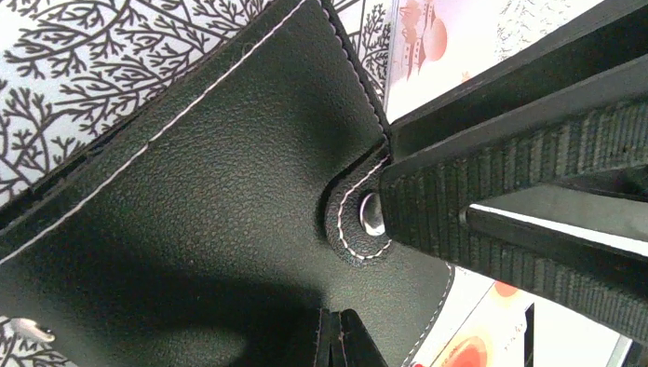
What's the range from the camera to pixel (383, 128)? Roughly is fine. approximately 96 mm
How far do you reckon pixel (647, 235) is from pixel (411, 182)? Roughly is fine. approximately 65 mm
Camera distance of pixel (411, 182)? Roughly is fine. approximately 72 mm
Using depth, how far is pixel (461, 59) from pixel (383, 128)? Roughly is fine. approximately 59 mm
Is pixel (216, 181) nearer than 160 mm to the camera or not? yes
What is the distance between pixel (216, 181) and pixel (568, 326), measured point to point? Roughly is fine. approximately 298 mm
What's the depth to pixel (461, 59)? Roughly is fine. approximately 136 mm
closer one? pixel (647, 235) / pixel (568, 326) pixel (647, 235)
